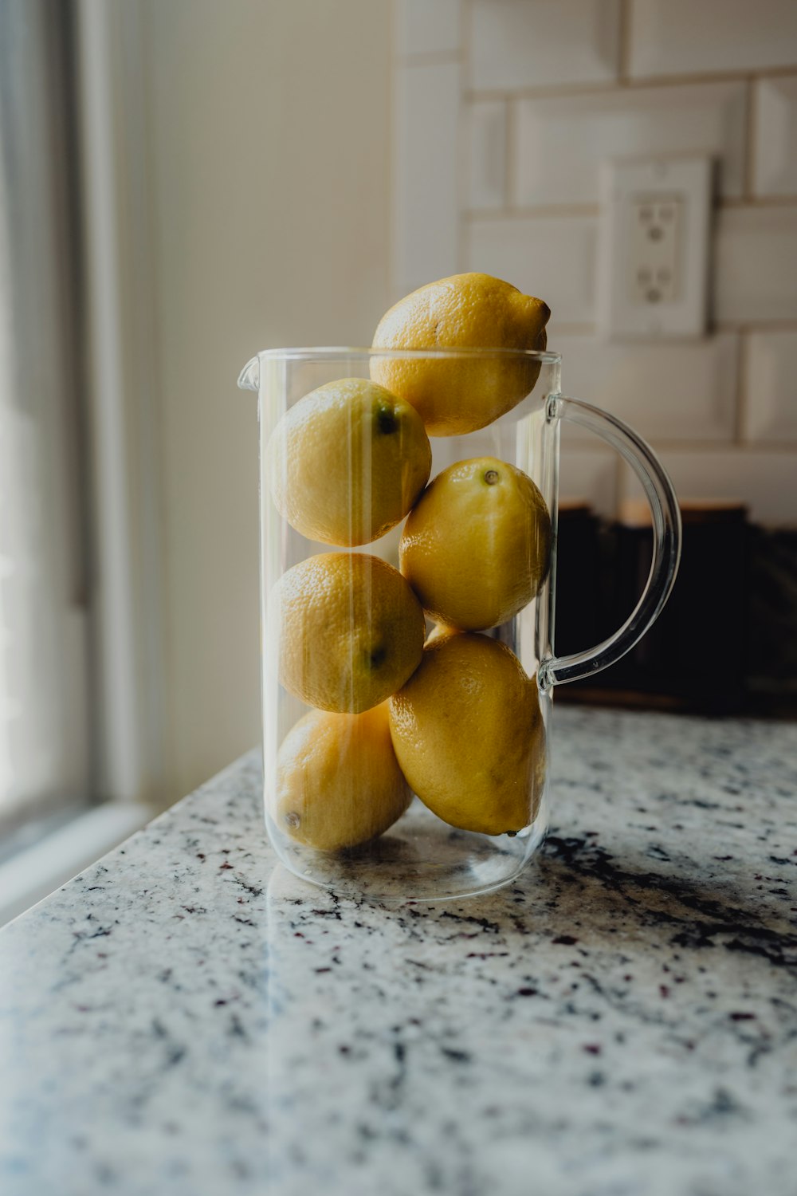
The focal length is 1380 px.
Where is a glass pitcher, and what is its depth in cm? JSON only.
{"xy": [449, 650], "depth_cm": 53.0}
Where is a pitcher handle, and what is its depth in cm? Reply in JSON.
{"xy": [660, 529], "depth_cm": 54.5}
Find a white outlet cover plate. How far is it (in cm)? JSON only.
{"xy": [629, 246], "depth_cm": 87.6}
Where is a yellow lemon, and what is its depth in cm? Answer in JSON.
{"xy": [471, 736], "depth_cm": 52.1}
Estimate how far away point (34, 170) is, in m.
0.950
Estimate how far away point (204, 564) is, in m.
1.037
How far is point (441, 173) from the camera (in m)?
0.915
